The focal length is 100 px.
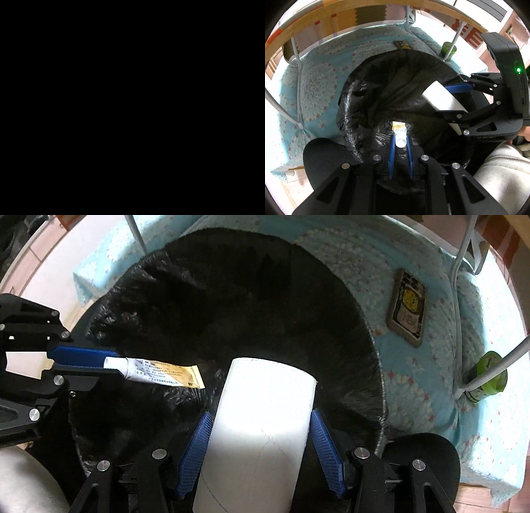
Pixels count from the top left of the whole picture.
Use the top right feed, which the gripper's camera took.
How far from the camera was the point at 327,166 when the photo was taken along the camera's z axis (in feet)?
0.443

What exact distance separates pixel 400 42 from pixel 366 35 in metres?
0.174

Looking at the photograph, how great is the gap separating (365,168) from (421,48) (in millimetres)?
526

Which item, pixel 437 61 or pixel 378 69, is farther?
pixel 437 61

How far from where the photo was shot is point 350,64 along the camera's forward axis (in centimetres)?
30.3

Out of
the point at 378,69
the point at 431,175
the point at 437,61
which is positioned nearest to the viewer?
the point at 431,175

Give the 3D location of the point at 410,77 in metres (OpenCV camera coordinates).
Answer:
(0.020, -0.069, 0.190)

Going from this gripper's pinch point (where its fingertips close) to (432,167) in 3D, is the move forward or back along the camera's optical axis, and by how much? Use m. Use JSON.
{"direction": "back", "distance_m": 0.065}

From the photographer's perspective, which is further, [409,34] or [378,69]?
[409,34]

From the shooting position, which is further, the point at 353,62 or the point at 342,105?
the point at 353,62

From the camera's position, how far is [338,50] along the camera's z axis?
31.4 cm

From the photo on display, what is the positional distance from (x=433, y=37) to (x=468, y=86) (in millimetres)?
572

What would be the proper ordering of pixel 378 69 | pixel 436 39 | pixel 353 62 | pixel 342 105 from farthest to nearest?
pixel 436 39, pixel 353 62, pixel 378 69, pixel 342 105

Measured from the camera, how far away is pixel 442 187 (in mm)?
46

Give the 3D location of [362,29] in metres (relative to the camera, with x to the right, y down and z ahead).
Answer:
(-0.207, -0.459, 0.389)

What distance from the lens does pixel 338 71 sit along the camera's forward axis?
0.288 metres

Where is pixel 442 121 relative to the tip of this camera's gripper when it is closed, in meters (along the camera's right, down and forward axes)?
(0.080, -0.018, 0.050)

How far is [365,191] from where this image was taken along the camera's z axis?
0.043 metres

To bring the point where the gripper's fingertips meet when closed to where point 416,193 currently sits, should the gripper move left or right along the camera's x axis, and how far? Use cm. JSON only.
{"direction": "right", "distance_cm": 2.2}

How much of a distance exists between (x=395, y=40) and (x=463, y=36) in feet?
1.067

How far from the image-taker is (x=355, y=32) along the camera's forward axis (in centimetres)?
37.5

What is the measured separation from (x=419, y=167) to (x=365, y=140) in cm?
9.0

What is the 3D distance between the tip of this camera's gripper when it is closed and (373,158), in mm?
58

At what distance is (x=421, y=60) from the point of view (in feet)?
0.558

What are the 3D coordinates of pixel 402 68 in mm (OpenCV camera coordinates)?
(4, -82, 173)

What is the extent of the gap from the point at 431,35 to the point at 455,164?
2.351 ft

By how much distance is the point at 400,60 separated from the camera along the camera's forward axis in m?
0.161
